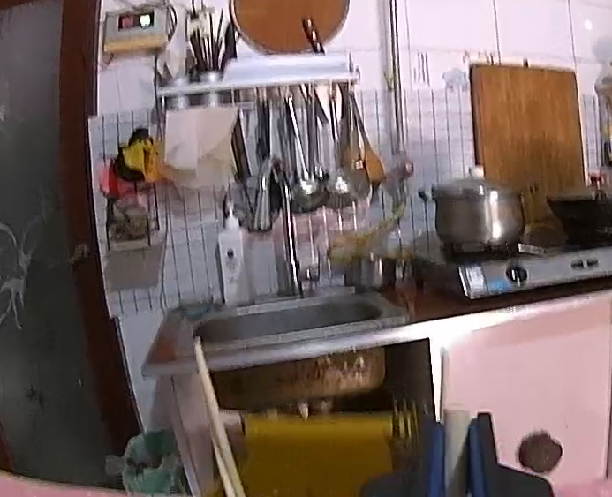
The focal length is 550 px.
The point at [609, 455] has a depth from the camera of 1.34 metres.
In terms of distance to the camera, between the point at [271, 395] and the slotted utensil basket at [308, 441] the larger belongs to the point at [271, 395].
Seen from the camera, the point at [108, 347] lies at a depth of 1.62 metres.
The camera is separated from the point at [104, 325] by 1.61 metres.
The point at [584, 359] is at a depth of 1.29 metres.
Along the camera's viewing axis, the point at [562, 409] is 1.30 metres out.
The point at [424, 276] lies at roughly 1.49 metres from the camera.
